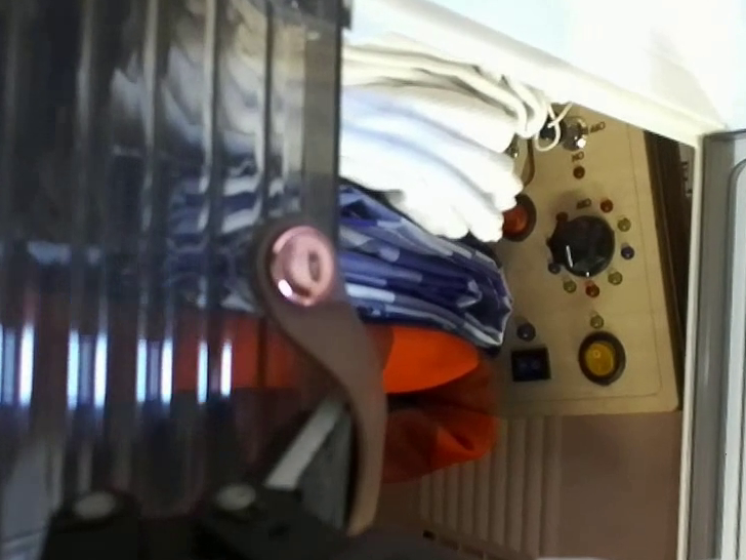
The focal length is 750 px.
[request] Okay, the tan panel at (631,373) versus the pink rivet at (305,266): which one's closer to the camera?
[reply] the pink rivet
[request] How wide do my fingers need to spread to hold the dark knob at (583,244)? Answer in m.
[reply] 0.030 meters
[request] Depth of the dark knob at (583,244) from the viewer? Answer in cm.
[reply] 34.1 centimeters
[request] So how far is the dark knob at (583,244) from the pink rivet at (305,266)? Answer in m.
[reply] 0.203 meters
